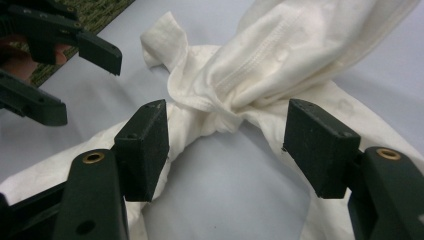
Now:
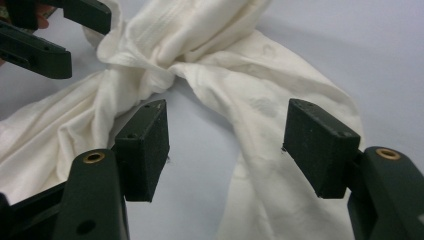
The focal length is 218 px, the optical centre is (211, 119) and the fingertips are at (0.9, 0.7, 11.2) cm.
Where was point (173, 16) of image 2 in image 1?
[255, 65]
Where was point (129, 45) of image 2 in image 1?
[209, 91]
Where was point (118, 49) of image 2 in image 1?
[195, 93]
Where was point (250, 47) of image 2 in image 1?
[324, 99]
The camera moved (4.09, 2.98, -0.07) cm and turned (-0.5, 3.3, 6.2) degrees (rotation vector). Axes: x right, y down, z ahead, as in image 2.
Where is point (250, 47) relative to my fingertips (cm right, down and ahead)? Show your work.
Same point in image 1: (324, 99)
Lens distortion: small
Corrected for the turn = (324, 99) rotated by (0.5, -3.3, -6.2) degrees = (306, 87)
Parallax in x = 306 - 250 = 56 px
Pixels from centre = 306 - 211 = 95 px
Depth = (focal length · move right - pixels from centre · move ahead) / parallax = (218 · 4.09 - 95 · (-0.07)) / 56 = (891.62 - (-6.65)) / 56 = 898.27 / 56 = 16.0 cm
Right of the camera = (x - centre x) · depth / focal length = (250 - 211) · 16.0 / 218 = 2.9 cm
Down from the camera = (y - centre y) · depth / focal length = (47 - 119) · 16.0 / 218 = -5.3 cm
Offset = (right, down, depth) - fingertips = (2.9, -5.3, 16.0) - (0.9, 0.7, 11.2) = (2.0, -6.0, 4.8) cm
Between the fingers? no
